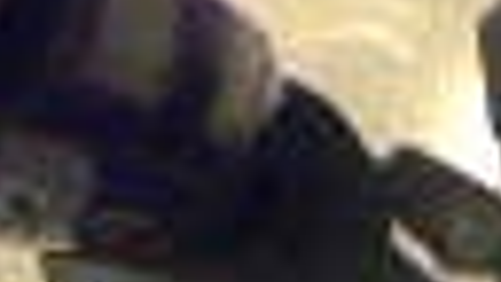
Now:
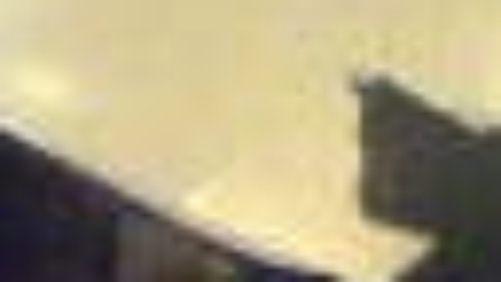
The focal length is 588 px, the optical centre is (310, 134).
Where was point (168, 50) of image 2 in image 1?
out of view
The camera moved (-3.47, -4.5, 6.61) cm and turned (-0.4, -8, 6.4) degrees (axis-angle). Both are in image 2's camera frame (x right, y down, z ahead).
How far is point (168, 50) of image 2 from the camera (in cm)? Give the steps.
Same point in image 1: out of view, so can't triangulate
Depth ≈ 16.2 cm
